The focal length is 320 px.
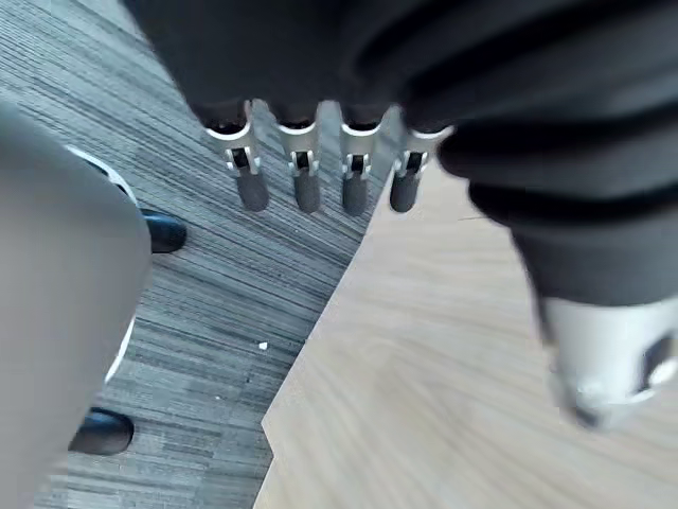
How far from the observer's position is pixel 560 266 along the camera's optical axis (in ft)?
0.23

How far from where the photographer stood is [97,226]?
0.12 metres

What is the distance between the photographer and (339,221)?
2.263 feet

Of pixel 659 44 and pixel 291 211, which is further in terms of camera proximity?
pixel 291 211

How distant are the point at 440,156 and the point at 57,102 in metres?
0.64

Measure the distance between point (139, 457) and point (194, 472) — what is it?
0.322 feet

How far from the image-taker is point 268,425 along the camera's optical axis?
23.82 inches

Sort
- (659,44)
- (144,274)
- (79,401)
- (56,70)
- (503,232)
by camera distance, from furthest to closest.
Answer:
(56,70)
(503,232)
(144,274)
(79,401)
(659,44)

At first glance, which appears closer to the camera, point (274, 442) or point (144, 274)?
point (144, 274)

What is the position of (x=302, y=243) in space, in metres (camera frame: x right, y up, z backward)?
(-0.094, 0.042, -0.654)

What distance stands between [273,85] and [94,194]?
0.10 meters

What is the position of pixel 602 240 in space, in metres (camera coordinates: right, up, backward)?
(0.048, 0.004, -0.061)

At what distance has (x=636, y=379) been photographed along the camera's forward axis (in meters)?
0.09

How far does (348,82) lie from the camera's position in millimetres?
61

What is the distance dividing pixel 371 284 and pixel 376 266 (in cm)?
3.7

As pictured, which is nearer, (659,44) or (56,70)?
(659,44)

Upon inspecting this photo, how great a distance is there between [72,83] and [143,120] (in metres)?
0.10

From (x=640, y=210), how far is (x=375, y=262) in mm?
528

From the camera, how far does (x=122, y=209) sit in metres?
0.14

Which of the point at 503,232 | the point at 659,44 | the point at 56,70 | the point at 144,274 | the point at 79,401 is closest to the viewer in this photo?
the point at 659,44

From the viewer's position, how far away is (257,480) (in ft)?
2.08

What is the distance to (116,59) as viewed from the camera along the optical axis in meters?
0.51

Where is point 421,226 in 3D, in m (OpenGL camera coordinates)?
(0.118, 0.060, -0.518)
